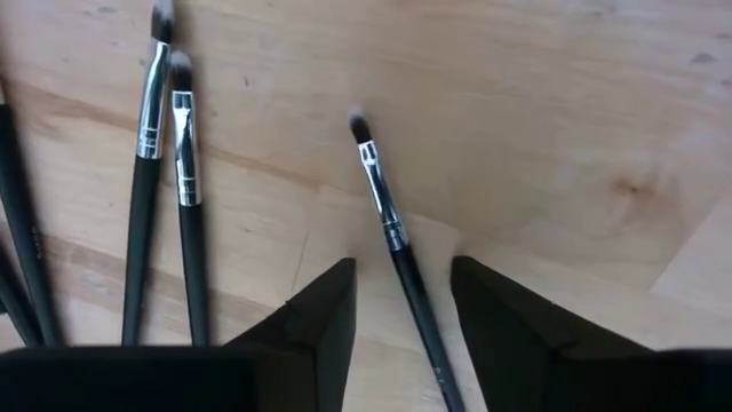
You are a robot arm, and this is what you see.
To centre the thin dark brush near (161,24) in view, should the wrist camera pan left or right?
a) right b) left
b

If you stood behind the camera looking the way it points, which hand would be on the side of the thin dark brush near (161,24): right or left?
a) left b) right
a

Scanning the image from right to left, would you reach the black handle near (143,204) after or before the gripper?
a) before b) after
b

